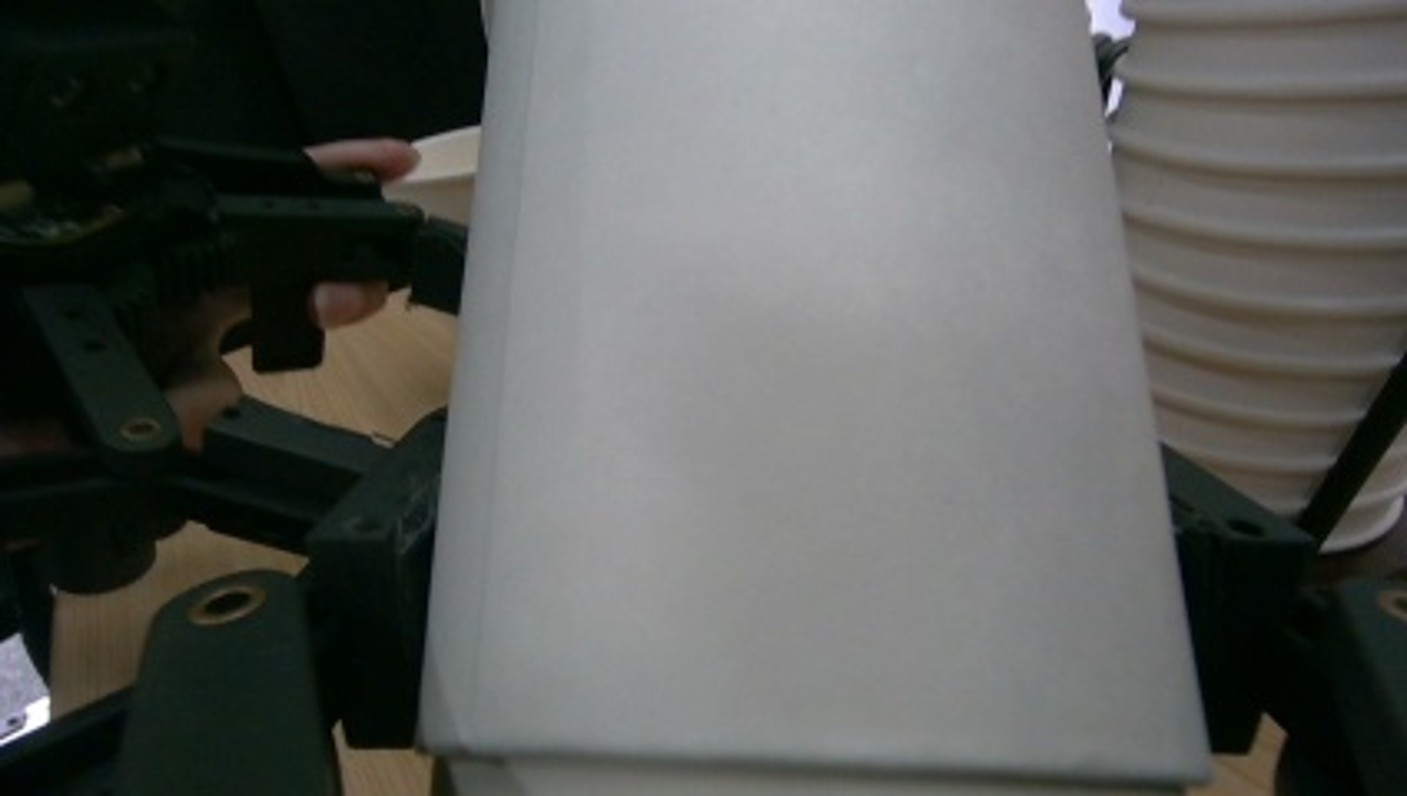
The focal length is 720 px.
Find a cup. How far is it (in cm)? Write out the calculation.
Pixel: (1272, 270)
Endpoints: (1257, 310), (1268, 241)
Size in pixels = √((1268 - 1257)² + (310 - 241)²) = 70 px
True size ≈ 1.5 cm
Distance from the camera = focal length · true size / size in pixels = 720 · 1.5 / 70 = 15.4 cm
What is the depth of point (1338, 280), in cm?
14.9
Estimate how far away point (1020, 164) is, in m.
0.065
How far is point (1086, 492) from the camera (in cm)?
5.9
